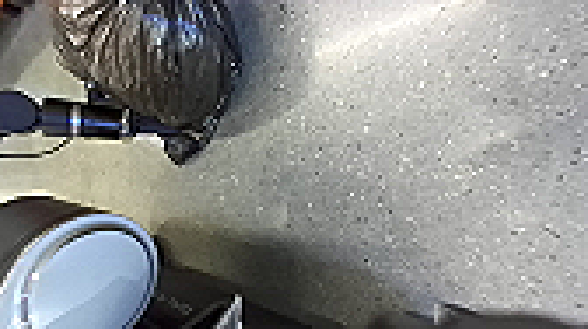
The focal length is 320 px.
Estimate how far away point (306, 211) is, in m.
0.466
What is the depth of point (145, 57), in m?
0.406
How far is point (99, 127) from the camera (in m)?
0.525
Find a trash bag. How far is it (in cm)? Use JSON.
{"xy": [152, 47], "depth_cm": 40.0}
